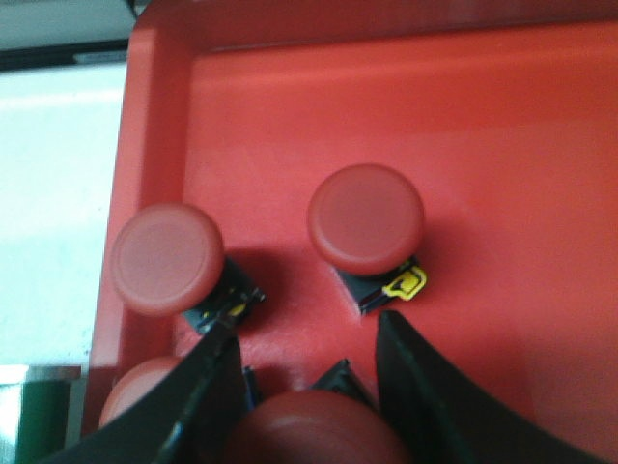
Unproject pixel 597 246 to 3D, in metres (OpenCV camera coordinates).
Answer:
(0.134, 0.012, 0.220)

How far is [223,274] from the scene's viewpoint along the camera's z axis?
0.18 m

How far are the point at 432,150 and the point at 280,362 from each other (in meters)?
0.13

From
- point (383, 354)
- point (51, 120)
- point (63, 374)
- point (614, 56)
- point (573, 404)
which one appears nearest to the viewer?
point (383, 354)

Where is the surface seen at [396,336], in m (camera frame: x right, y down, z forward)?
(0.019, 0.024, 0.098)

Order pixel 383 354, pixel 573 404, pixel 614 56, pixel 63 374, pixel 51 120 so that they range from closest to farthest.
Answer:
pixel 383 354
pixel 63 374
pixel 573 404
pixel 614 56
pixel 51 120

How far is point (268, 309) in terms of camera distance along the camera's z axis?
223mm

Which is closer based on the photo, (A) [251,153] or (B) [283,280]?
(B) [283,280]

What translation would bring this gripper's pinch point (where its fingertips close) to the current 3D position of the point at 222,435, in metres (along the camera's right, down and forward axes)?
(-0.019, 0.009, -0.026)

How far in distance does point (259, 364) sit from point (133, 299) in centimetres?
8.1

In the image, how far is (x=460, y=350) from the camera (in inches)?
8.27

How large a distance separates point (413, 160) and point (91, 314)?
6.97 inches

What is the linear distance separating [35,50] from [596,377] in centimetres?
33.6

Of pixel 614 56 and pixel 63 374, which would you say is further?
pixel 614 56

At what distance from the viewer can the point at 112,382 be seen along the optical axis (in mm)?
189

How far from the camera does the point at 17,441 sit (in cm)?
15.0

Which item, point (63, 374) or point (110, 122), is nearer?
point (63, 374)

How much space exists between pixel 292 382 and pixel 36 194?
170 millimetres

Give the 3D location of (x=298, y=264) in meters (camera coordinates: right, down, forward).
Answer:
(-0.003, 0.021, 0.229)

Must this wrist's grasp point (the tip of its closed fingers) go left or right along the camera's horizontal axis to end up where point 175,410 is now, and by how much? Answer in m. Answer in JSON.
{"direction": "left", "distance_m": 0.023}

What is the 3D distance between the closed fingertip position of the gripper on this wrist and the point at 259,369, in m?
0.11

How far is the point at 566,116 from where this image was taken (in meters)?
0.24

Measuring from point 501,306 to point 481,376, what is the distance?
0.03m

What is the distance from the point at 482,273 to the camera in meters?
0.22

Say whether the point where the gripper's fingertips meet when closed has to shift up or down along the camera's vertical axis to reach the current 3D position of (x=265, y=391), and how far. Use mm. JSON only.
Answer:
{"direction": "down", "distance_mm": 43}

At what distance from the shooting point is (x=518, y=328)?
0.21 metres

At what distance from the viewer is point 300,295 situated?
224 millimetres
